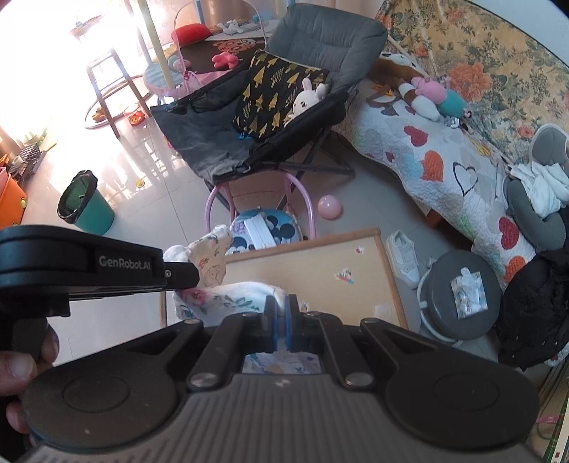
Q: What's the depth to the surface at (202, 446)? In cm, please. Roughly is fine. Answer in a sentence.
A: The camera is separated from the surface at (202, 446) by 4 cm.
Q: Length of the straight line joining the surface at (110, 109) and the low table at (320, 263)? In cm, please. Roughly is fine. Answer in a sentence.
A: A straight line from the surface at (110, 109) to the low table at (320, 263) would be 213 cm long.
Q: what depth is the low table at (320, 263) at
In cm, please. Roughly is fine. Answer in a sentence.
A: From the lens, the low table at (320, 263) is about 52 cm away.
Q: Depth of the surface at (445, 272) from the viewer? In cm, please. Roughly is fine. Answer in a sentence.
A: The surface at (445, 272) appears at a camera distance of 69 cm.
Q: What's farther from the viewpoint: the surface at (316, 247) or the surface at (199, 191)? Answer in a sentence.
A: Of the surface at (316, 247) and the surface at (199, 191), the one sitting further away is the surface at (199, 191).
